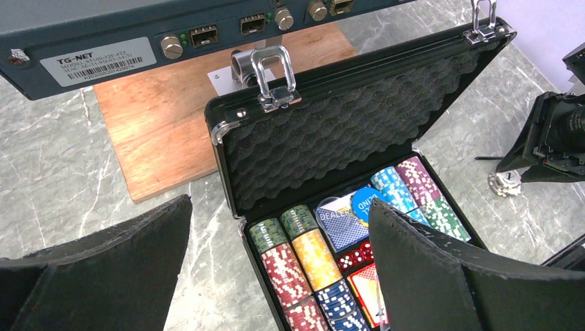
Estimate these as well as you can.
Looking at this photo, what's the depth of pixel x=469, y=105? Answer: 55.3 cm.
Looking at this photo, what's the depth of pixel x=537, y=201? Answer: 48.7 cm.
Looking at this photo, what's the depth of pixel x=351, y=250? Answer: 39.4 cm.
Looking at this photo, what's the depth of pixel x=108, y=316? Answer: 8.0 cm.
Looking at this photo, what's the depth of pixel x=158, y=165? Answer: 42.3 cm.
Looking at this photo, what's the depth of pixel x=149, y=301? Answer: 10.4 cm.
